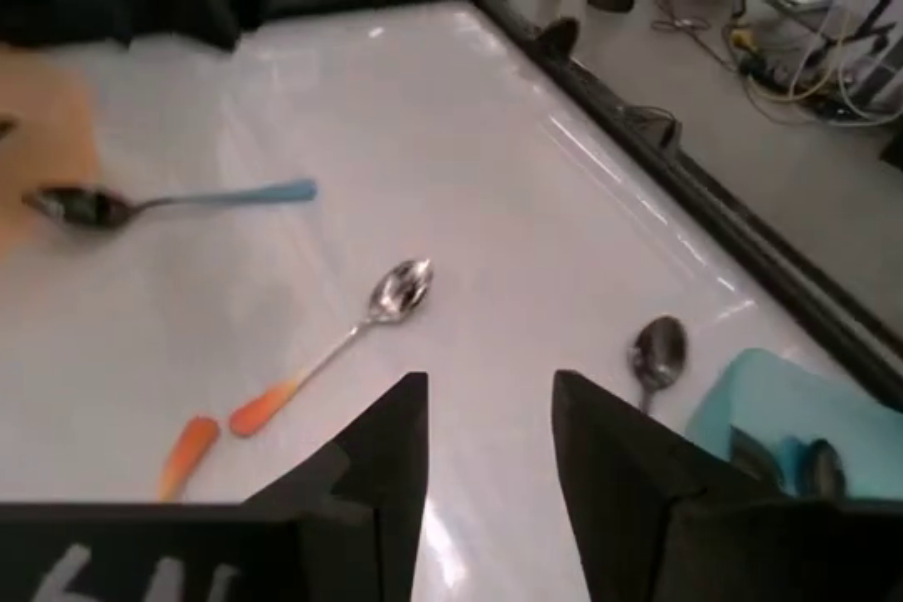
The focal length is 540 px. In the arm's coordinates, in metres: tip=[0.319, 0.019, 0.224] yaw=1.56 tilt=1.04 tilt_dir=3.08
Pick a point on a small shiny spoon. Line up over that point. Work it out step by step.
Small shiny spoon: pixel (86, 208)
Where the gripper would land: (416, 601)
Offset right in the picture ≈ -0.246 m
Offset up in the picture ≈ 0.240 m
Picture right, in the arm's axes = (cos(yaw), sin(yaw)) = (cos(1.56), sin(1.56)) = (0.011, 1.000)
Picture up, in the arm's axes = (-sin(yaw), cos(yaw)) = (-1.000, 0.011)
Move = offset right * picture right + offset up * picture up = -0.246 * (0.011, 1.000) + 0.240 * (-1.000, 0.011) = (-0.243, -0.243) m
Goal = tip + move = (0.319, 0.019) + (-0.243, -0.243) = (0.076, -0.224) m
Distance to move = sqrt((-0.243)^2 + (-0.243)^2) = 0.344 m
Lined up before moving (within 0.02 m)? 0.344 >= 0.02, so no
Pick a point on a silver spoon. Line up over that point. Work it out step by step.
Silver spoon: pixel (402, 290)
Where the gripper would land: (416, 601)
Offset right in the picture ≈ -0.015 m
Offset up in the picture ≈ 0.197 m
Picture right, in the arm's axes = (cos(yaw), sin(yaw)) = (cos(1.56), sin(1.56)) = (0.011, 1.000)
Picture up, in the arm's axes = (-sin(yaw), cos(yaw)) = (-1.000, 0.011)
Move = offset right * picture right + offset up * picture up = -0.015 * (0.011, 1.000) + 0.197 * (-1.000, 0.011) = (-0.197, -0.013) m
Goal = tip + move = (0.319, 0.019) + (-0.197, -0.013) = (0.122, 0.006) m
Distance to move = sqrt((-0.197)^2 + (-0.013)^2) = 0.197 m
Lined up before moving (within 0.02 m)? 0.197 >= 0.02, so no
